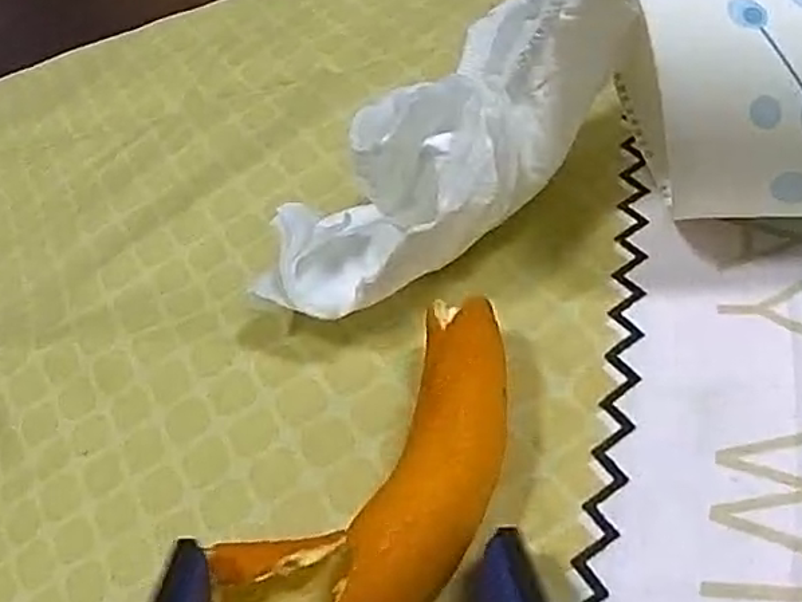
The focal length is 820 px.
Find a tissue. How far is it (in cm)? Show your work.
Pixel: (449, 153)
Endpoints: (396, 89), (509, 216)
Size in pixels = √((509 - 396)² + (216 - 89)²) = 170 px
Real size ≈ 3.2 cm
Distance = focal length · real size / size in pixels = 820 · 3.2 / 170 = 15.4 cm
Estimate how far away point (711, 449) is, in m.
0.118
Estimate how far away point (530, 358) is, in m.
0.142
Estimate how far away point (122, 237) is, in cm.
21.8
